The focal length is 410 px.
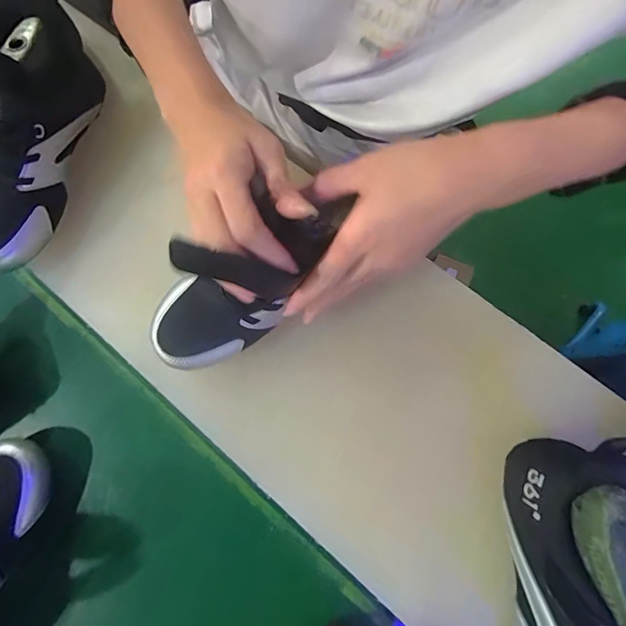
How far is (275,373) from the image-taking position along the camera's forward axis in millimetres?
396

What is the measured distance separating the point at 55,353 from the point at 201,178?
27.3 centimetres

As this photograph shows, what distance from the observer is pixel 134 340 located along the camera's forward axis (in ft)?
1.115

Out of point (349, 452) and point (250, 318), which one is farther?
point (349, 452)

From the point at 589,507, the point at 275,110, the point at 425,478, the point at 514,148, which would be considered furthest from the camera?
the point at 275,110

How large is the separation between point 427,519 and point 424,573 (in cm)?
3.5

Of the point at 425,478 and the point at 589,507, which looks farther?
the point at 425,478

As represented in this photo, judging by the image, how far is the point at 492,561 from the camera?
33.0 centimetres

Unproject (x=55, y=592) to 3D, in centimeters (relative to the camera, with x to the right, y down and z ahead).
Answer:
(-21.5, 22.7, 35.9)

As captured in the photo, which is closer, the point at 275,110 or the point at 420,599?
the point at 420,599

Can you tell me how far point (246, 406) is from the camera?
38.2cm

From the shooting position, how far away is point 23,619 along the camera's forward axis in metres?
0.352

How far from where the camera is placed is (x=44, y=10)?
0.307 m

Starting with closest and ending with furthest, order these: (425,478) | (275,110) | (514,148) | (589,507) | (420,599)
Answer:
(514,148) → (589,507) → (420,599) → (425,478) → (275,110)

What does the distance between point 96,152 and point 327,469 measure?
1.215 ft

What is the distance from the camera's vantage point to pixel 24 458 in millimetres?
346

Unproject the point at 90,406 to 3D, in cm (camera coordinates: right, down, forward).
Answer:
(-21.1, 8.4, 38.7)

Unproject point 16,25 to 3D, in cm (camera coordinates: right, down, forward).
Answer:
(-24.8, -24.1, 29.8)

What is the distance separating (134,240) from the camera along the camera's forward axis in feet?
1.157

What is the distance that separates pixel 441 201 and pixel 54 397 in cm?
38.0

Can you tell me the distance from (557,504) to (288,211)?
0.816ft

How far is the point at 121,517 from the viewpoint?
37.9 cm

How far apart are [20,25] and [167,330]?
28.5 cm
